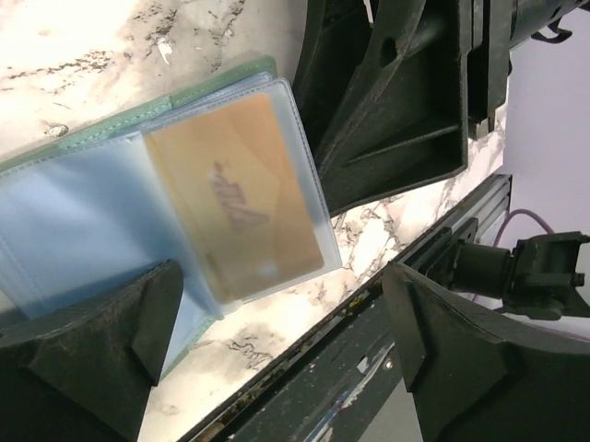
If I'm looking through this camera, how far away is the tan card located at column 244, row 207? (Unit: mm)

146

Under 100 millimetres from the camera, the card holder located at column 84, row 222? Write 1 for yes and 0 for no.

0

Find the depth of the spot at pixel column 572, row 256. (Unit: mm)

359

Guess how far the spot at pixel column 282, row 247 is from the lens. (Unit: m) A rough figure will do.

0.16

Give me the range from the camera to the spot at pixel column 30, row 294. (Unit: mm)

118

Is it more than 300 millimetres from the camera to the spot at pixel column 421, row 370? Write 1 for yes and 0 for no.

0

